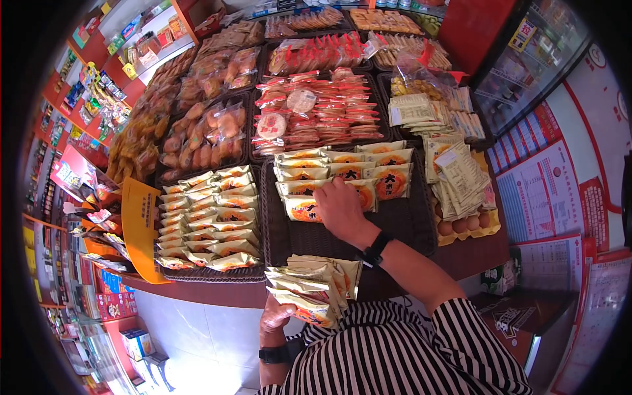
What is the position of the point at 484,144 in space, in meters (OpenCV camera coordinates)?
(0.523, -0.198, 0.522)

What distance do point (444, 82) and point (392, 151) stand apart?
365mm

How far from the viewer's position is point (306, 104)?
0.49 meters

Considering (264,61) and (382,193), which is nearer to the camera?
(382,193)

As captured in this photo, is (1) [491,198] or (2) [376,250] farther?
(1) [491,198]

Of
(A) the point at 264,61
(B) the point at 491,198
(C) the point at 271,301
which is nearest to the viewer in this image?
(C) the point at 271,301

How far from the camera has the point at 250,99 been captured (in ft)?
1.81

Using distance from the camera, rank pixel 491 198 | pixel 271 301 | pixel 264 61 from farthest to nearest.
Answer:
pixel 264 61 → pixel 491 198 → pixel 271 301

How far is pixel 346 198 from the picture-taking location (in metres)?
0.37

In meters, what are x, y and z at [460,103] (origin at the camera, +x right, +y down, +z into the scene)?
(0.460, -0.349, 0.547)

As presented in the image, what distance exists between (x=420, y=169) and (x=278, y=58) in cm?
60.2

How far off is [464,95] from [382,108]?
1.201ft

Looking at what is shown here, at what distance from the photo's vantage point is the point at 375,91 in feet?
1.78

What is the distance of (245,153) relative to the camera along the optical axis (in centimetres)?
50.3

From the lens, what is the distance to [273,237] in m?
0.44

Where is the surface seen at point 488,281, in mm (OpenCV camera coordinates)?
(1182, 598, 1089)

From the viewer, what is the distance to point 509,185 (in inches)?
40.14

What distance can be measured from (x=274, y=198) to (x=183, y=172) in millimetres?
368

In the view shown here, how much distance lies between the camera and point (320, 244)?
0.49m

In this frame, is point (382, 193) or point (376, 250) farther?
point (382, 193)

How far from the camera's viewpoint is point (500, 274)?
0.96m

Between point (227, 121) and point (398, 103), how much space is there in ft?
1.57

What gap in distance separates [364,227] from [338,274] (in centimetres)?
9.4
